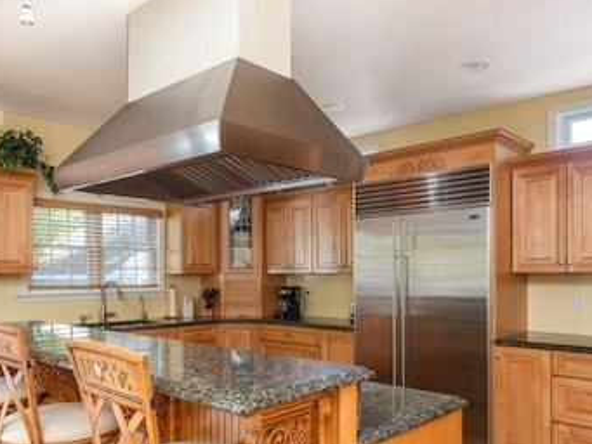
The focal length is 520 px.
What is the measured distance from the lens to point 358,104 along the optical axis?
432 cm

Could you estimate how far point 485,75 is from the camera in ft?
12.0

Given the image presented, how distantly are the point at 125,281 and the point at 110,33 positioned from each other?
277 centimetres

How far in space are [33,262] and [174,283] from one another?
4.62 ft

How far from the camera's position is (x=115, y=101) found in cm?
427

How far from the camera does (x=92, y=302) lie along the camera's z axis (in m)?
4.96

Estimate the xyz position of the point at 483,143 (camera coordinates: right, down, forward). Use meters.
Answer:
(1.35, -0.55, 3.73)

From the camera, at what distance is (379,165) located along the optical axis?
4.33 metres

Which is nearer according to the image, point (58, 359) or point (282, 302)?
point (58, 359)

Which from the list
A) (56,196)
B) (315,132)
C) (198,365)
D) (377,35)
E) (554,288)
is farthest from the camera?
(56,196)

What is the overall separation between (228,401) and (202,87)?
1.27 meters

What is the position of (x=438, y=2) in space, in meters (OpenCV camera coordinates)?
(0.73, -1.10, 2.72)

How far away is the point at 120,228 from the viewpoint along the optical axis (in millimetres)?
5273

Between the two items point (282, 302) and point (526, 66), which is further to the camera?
point (282, 302)

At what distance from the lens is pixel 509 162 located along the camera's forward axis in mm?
3800

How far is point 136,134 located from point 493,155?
2545 mm

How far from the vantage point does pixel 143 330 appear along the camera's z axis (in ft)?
15.3

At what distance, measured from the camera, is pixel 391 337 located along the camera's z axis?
408cm

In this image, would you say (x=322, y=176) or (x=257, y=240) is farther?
(x=257, y=240)

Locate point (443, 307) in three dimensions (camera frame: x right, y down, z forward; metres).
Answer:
(1.11, 0.65, 3.80)

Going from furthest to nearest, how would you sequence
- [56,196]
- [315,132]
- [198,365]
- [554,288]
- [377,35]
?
1. [56,196]
2. [554,288]
3. [377,35]
4. [315,132]
5. [198,365]

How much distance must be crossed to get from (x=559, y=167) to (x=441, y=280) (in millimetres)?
1133

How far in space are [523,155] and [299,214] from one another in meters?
2.18
